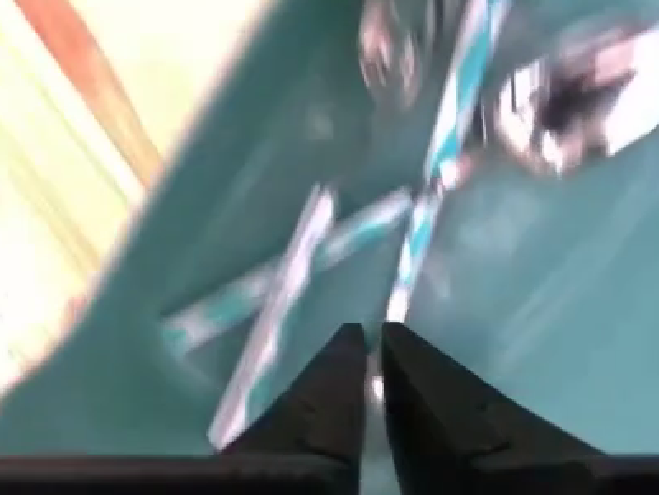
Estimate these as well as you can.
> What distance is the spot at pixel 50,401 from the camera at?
20.6 cm
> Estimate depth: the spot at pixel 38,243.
18.7 cm
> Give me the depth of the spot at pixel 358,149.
16.8 cm
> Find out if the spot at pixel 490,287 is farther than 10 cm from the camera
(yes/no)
yes
